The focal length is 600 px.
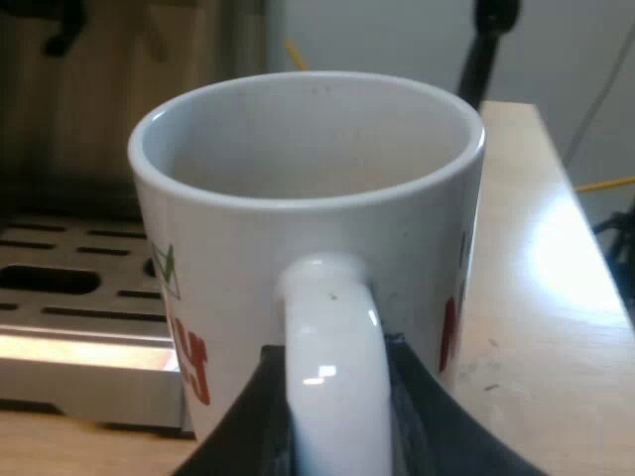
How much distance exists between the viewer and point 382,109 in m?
0.170

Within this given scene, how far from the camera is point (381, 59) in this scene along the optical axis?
3.508 feet

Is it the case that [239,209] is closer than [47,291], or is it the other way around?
[239,209]

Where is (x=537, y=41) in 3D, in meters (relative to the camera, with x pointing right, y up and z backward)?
(0.358, 0.354, -1.040)

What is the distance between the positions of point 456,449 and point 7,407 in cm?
32.8

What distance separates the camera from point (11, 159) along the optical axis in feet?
1.205

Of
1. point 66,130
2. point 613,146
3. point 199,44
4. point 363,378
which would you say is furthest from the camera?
point 613,146

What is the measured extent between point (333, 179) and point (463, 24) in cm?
94.4

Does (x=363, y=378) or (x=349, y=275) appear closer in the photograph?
(x=363, y=378)

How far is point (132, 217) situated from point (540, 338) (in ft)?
0.905

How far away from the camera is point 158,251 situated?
13.6 cm

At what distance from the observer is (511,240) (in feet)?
1.599

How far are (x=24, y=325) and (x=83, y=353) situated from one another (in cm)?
3.6

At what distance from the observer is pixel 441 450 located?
72 millimetres

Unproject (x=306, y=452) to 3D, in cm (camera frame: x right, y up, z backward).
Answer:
(-0.3, -2.9, -8.6)

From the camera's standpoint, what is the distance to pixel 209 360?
0.467 feet

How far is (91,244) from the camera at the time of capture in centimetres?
35.6

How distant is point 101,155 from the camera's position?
368 millimetres

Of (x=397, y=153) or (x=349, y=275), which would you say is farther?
(x=397, y=153)

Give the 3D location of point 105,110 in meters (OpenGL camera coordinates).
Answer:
(-0.126, 0.079, -0.350)

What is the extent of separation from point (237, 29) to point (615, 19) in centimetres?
90.8

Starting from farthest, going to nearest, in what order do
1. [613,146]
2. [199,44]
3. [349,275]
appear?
1. [613,146]
2. [199,44]
3. [349,275]

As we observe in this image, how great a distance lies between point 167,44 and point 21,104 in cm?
9.6
